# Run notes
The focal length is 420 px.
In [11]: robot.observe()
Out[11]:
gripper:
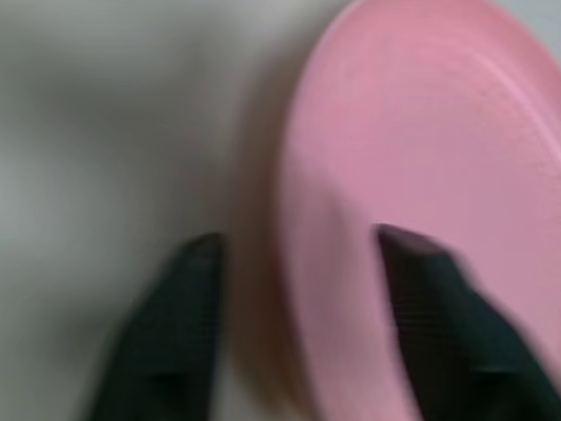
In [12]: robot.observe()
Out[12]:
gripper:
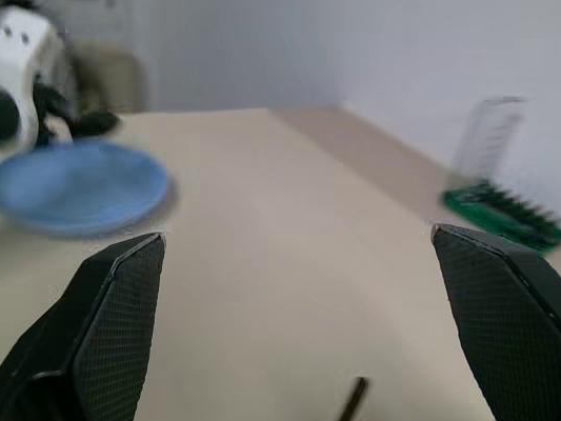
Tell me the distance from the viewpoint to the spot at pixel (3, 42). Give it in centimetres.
33.7 centimeters
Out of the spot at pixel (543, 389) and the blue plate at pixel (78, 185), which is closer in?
the spot at pixel (543, 389)
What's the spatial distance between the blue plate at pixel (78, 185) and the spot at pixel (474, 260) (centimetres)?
47.2 centimeters
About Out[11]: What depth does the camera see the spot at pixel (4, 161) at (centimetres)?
8.6 centimeters
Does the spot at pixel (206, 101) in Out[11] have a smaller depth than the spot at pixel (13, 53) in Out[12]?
yes
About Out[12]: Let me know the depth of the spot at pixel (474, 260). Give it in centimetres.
8.4 centimeters
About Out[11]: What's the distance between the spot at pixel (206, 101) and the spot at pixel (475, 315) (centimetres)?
8.4 centimeters
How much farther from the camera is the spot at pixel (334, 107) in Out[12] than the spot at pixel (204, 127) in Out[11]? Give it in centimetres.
79.5 centimeters
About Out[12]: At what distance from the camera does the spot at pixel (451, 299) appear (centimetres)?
9.7 centimeters
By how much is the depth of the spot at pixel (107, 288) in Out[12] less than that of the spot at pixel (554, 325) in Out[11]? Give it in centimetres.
11.8 centimeters
